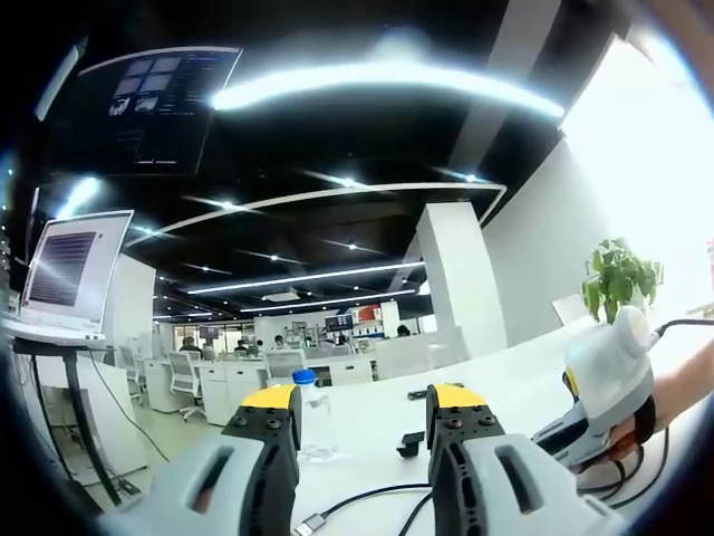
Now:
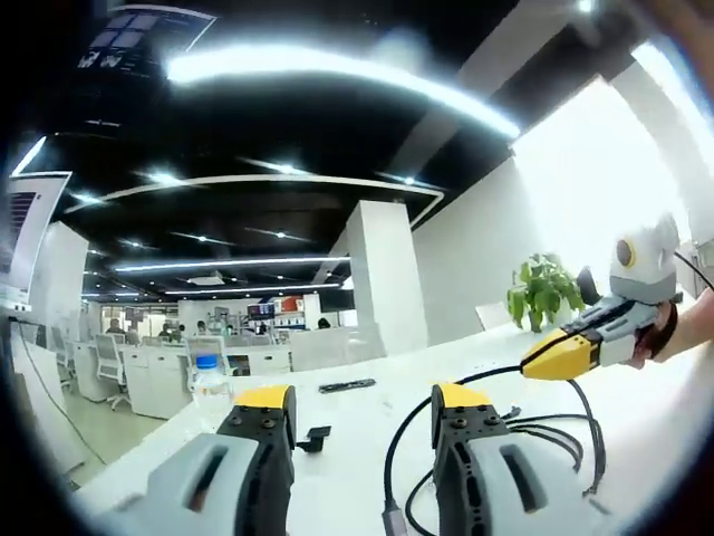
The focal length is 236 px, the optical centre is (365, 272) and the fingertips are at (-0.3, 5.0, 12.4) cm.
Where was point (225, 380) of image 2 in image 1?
[323, 393]
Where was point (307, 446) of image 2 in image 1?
[403, 451]
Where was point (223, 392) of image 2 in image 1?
[322, 405]
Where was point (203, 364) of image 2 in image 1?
[301, 379]
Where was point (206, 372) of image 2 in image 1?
[306, 387]
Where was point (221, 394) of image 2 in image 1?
[320, 407]
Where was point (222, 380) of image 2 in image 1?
[319, 393]
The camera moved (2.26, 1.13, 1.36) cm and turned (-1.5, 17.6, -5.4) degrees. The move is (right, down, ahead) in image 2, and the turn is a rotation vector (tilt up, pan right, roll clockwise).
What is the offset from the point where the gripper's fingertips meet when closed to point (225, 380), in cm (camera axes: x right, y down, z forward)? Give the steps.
Match in image 1: (323, 393)
Lens distortion: too large to triangulate
Estimated depth ≈ 25.9 cm
Right of the camera ≈ -19.3 cm
Down from the camera ≈ 14.9 cm
From the fingertips = (right, down, depth) - fingertips = (-19.3, 14.9, 25.9) - (-0.3, 5.0, 12.4) = (-19.0, 9.9, 13.5) cm
Is that point where the fingertips would close? no
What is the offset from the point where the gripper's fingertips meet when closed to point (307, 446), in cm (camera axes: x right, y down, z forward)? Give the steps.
Match in image 1: (403, 451)
Lens distortion: too large to triangulate
Estimated depth ≈ 24.2 cm
Right of the camera ≈ -7.7 cm
Down from the camera ≈ 22.9 cm
From the fingertips = (right, down, depth) - fingertips = (-7.7, 22.9, 24.2) - (-0.3, 5.0, 12.4) = (-7.4, 17.9, 11.8) cm
Is that point where the fingertips would close? no
